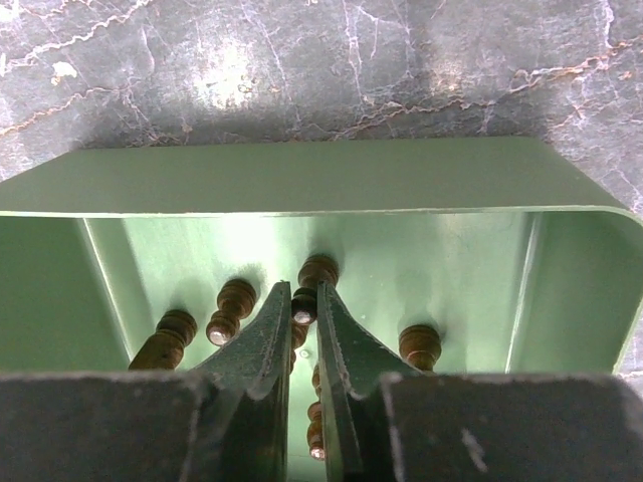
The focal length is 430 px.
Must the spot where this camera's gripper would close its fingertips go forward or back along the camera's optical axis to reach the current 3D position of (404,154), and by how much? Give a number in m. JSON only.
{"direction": "back", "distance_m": 0.023}

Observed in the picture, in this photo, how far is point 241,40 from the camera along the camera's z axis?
0.14 metres

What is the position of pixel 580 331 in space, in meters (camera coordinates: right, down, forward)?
(0.073, 0.026, 0.123)

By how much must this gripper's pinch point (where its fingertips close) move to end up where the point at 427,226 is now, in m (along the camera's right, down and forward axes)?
(0.044, -0.023, 0.007)

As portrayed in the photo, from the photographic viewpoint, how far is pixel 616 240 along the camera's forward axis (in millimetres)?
102

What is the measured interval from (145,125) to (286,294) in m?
0.08

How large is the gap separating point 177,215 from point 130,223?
0.283 feet

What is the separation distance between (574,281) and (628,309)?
0.03 m

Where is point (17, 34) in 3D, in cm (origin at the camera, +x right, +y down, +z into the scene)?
(-10.3, -7.0, 14.2)

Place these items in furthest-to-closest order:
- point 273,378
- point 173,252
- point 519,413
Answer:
point 173,252, point 273,378, point 519,413

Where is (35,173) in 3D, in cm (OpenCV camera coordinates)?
(-8.9, -2.1, 13.2)

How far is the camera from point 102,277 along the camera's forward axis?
18.4 centimetres

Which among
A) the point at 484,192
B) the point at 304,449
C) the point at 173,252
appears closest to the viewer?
the point at 484,192

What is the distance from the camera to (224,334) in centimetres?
16.0

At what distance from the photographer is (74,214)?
0.10 m

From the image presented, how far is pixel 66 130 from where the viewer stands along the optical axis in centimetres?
15.7

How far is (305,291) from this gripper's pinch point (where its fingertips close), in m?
0.001

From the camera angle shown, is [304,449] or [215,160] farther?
[304,449]

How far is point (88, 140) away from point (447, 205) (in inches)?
5.31

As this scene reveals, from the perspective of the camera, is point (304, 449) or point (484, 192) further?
point (304, 449)

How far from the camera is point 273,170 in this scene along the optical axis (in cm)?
12.0

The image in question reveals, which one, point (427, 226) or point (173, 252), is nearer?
point (427, 226)

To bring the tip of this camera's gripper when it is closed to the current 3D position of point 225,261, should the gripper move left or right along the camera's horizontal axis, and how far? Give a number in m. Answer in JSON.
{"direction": "left", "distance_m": 0.033}

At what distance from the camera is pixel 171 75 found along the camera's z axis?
14.3 cm

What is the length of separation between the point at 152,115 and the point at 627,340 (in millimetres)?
154

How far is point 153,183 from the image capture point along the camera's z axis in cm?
11.7

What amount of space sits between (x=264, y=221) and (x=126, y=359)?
0.11 meters
